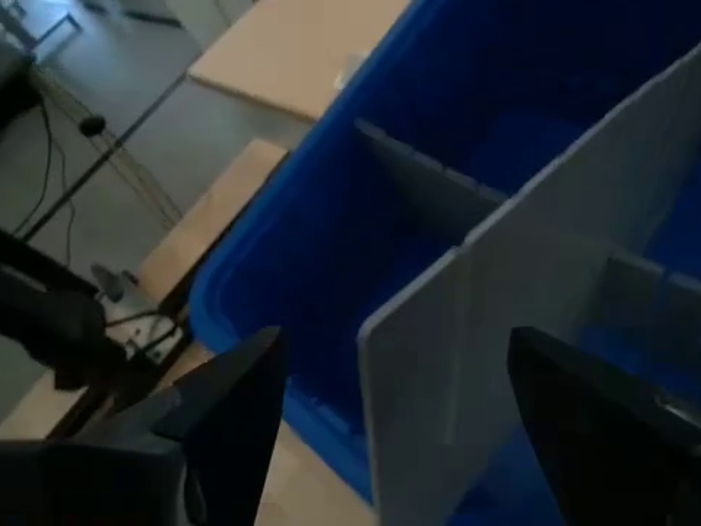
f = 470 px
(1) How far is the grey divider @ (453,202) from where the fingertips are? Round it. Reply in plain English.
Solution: 11 inches.
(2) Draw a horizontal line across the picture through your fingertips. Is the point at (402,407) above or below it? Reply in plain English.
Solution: The point at (402,407) appears below the fingertips in the picture.
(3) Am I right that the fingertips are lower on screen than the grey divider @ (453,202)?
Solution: Yes.
